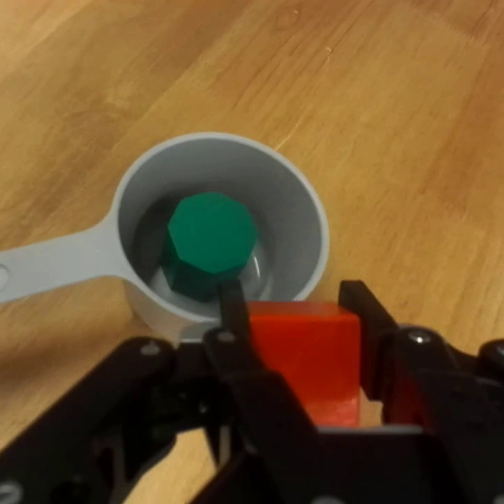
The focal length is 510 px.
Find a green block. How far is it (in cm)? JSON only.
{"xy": [212, 232], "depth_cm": 21.6}
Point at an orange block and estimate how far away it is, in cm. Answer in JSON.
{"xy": [305, 333], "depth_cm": 14.7}
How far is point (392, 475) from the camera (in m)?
0.085
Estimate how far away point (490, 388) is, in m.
0.114
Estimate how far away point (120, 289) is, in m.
0.245
